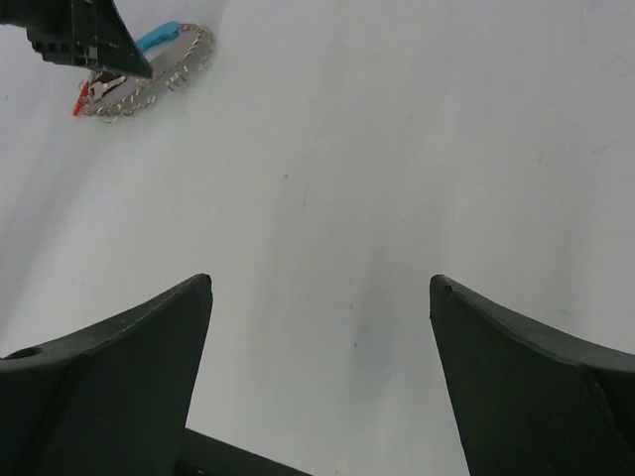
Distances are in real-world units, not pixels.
Operator: how far apart pixel 56,405 and pixel 31,135
Roughly is fine.
Robot: approximately 60 cm
Operator: Looking at this photo, what's the depth of pixel 175,234? Roughly is fine.
Robot: approximately 41 cm
Operator: Tell me the distance between the camera and pixel 437,423. Roughly is fine.
Robot: approximately 29 cm
Operator: Depth check: which is nearer the camera, pixel 309,386 or pixel 31,135?
Robot: pixel 309,386
Operator: Find the distance between pixel 56,405 and the camera. Roughly is fine.
Robot: approximately 6 cm
Operator: Distance from camera to pixel 530,344: does it exceed 6 cm? (Y/N)
Robot: Y
Operator: what is distance of pixel 264,104 to the camera
Roughly is fine.
Robot: approximately 42 cm
